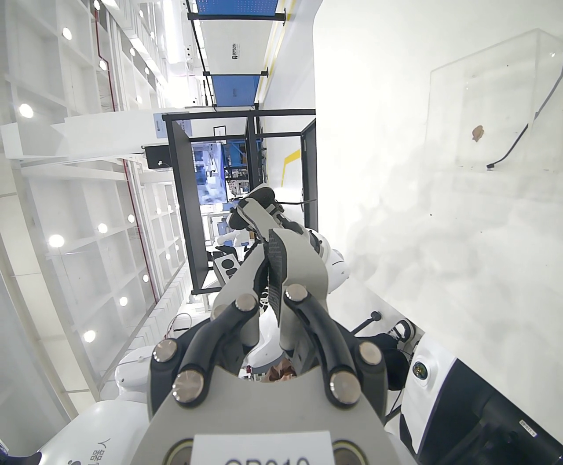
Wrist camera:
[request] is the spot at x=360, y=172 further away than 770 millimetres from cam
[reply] no
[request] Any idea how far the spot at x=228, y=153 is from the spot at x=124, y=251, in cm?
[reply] 279
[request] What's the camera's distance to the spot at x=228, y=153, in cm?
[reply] 415
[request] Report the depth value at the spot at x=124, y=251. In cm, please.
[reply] 408
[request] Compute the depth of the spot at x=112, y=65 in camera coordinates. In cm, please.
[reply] 340
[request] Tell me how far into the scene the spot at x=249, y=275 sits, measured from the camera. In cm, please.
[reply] 10
